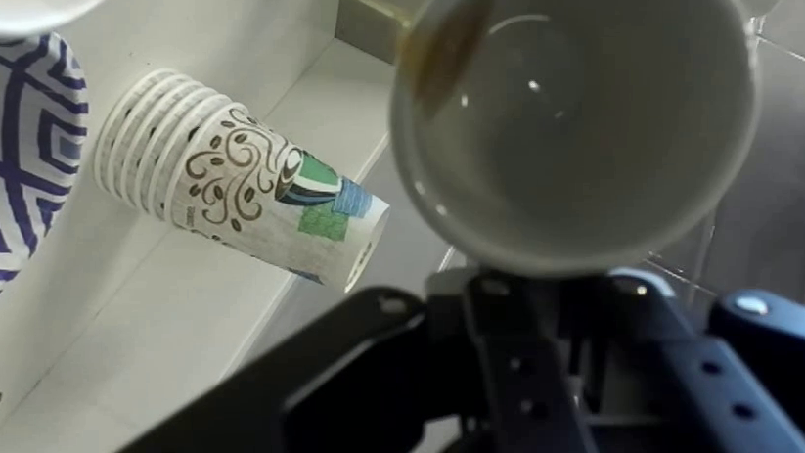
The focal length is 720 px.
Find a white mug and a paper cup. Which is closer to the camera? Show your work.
White mug: at (573, 110), depth ≈ 15.4 cm
Paper cup: at (265, 200), depth ≈ 40.4 cm
Depths: 15.4 < 40.4
Closer: white mug
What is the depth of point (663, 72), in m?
0.140
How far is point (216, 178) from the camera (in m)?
0.404
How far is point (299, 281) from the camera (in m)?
0.568
